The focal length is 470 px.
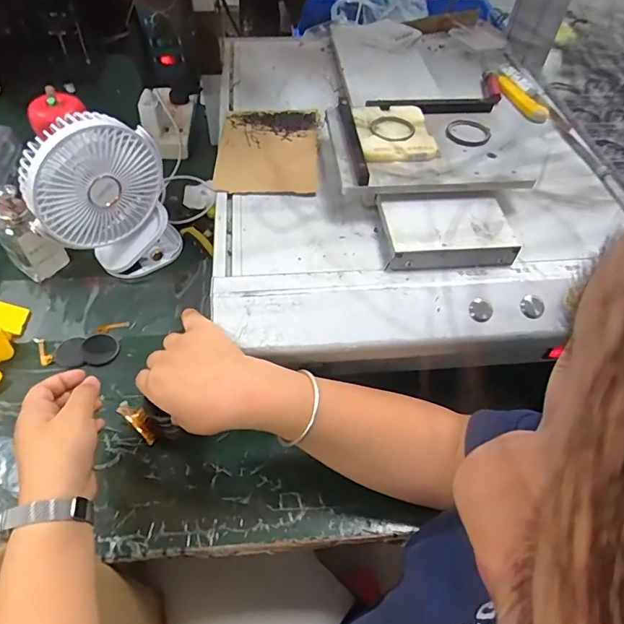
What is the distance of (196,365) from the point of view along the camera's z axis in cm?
37.2

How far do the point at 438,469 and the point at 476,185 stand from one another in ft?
0.891

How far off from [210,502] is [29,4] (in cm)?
93.6

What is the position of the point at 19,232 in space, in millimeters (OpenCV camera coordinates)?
(-348, -95, 549)

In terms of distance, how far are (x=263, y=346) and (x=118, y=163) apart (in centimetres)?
29.7

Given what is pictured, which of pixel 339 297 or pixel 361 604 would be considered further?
pixel 361 604

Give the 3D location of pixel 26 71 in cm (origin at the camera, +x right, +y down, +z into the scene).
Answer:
(-56.5, -47.6, 91.4)

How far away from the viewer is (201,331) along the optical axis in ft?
1.300

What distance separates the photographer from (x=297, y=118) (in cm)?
57.2

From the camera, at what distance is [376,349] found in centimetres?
42.2

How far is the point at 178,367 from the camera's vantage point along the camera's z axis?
0.375 m

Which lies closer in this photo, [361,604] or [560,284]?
[560,284]

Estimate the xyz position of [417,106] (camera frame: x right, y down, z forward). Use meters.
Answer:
(0.117, -0.227, 0.517)

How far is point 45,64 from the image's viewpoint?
0.909 m

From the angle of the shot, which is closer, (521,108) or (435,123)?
(435,123)

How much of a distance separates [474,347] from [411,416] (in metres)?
0.090

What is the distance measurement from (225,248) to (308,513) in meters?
0.265

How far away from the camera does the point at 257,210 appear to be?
0.479 metres

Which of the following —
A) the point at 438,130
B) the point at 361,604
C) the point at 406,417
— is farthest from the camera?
the point at 361,604

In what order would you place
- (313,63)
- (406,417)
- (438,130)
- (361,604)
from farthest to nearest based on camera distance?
(313,63) → (361,604) → (438,130) → (406,417)

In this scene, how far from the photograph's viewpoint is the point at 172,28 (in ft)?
1.926

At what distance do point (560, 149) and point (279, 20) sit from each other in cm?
57.5

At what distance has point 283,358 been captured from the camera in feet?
1.366
